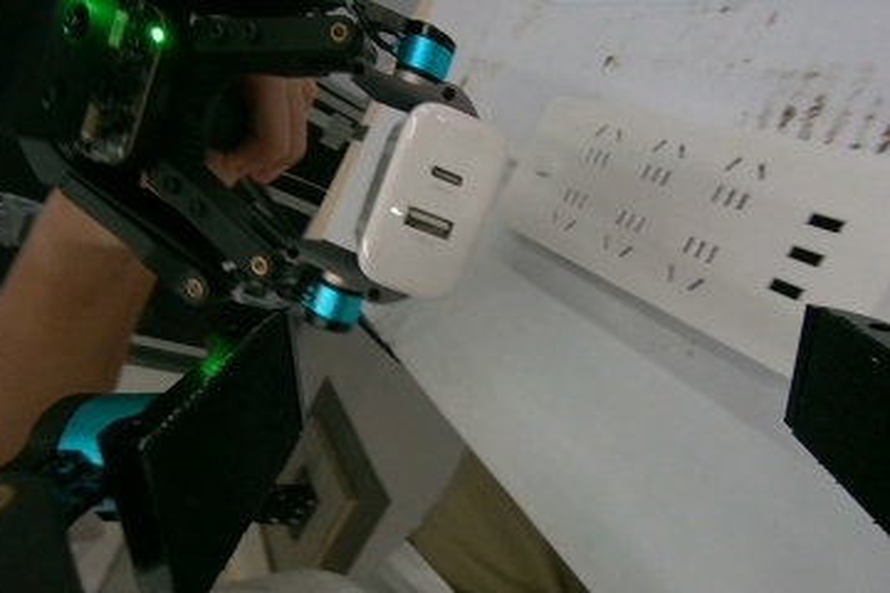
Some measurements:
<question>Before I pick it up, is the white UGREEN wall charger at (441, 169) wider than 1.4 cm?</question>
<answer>Yep.</answer>
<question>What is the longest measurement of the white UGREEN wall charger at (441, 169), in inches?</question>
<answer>1.8</answer>
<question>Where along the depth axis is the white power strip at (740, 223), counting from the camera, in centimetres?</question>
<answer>22.2</answer>
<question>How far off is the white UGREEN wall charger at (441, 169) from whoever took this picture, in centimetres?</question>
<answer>13.2</answer>
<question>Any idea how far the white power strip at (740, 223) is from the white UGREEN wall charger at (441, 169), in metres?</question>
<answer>0.147</answer>
